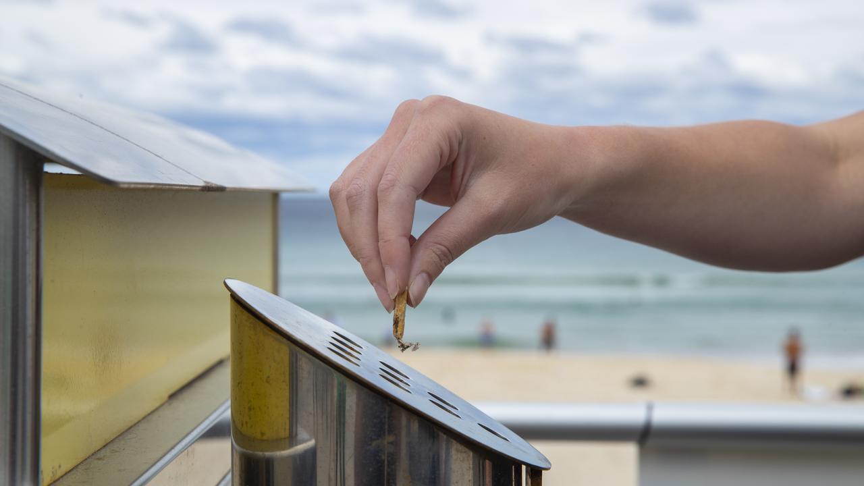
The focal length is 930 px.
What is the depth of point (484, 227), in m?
0.494
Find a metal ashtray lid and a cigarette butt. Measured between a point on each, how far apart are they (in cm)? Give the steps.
Metal ashtray lid: pixel (385, 374), depth ≈ 43.5 cm
Cigarette butt: pixel (401, 322), depth ≈ 46.7 cm
Gap across the image ≈ 2.3 cm
Depth gap = 46.7 - 43.5 = 3.2 cm
Total distance = √(gap across the image² + depth gap²) = √(2.3² + 3.2²) = 3.9 cm
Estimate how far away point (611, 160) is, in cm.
59.8
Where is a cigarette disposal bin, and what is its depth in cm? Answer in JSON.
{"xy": [350, 412], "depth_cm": 40.3}
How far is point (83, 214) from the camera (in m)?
0.452
